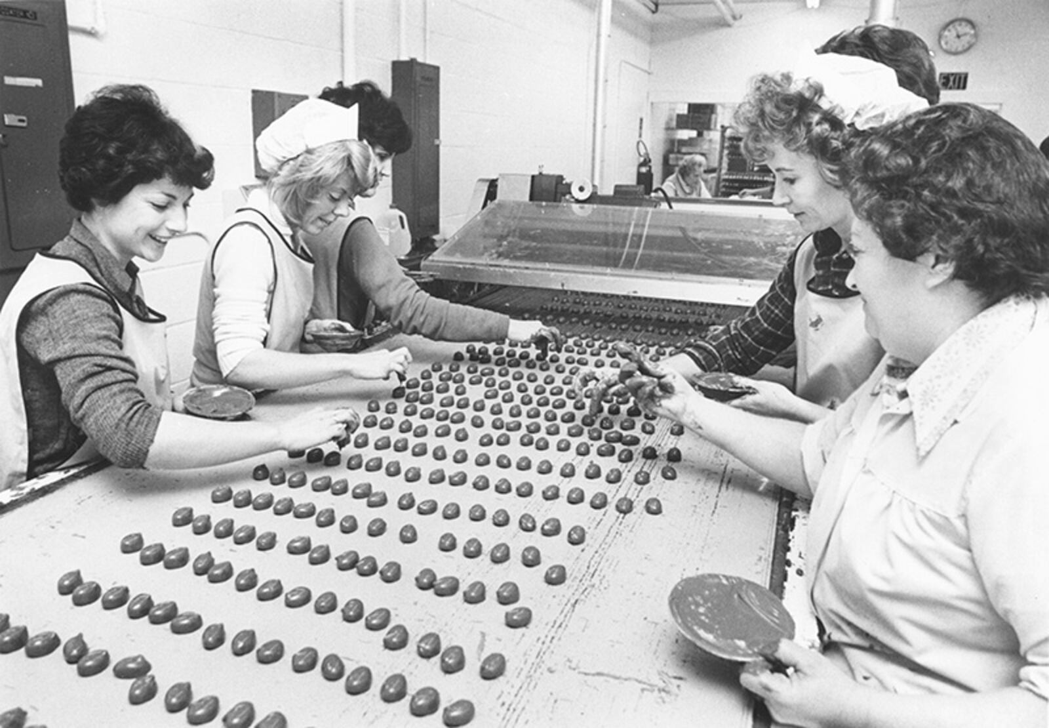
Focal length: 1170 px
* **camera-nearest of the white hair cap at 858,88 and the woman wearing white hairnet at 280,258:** The white hair cap.
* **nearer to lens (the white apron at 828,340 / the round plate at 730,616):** The round plate.
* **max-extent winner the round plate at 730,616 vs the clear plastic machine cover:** The clear plastic machine cover.
